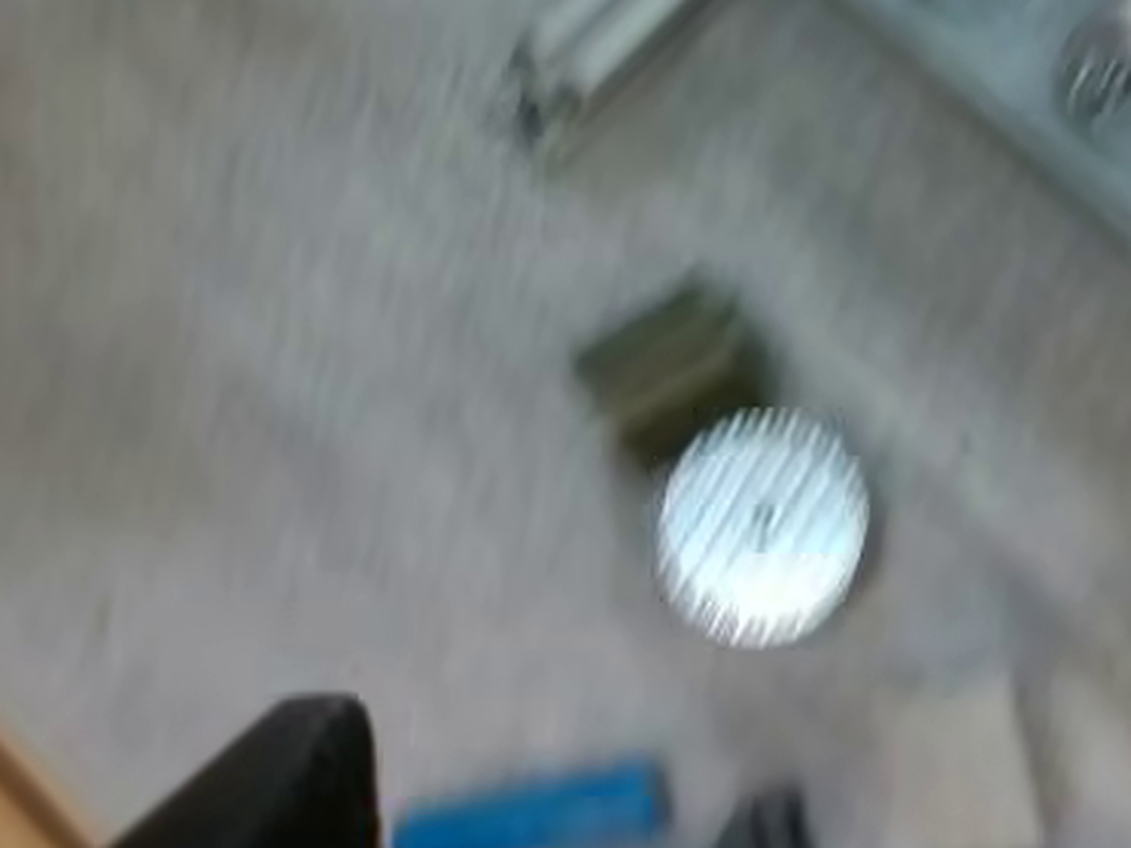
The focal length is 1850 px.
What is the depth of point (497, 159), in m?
0.490
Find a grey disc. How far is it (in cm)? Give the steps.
Pixel: (764, 524)
Endpoints: (655, 528), (871, 528)
Size in the image = 871 − 655 = 216 px
True size ≈ 5.1 cm
Distance from the camera = focal length × true size / size in the image = 1850 × 5.1 / 216 = 43.7 cm
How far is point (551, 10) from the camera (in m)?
0.491
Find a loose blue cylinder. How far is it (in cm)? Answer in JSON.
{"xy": [530, 819], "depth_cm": 44.4}
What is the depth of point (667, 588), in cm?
46.0
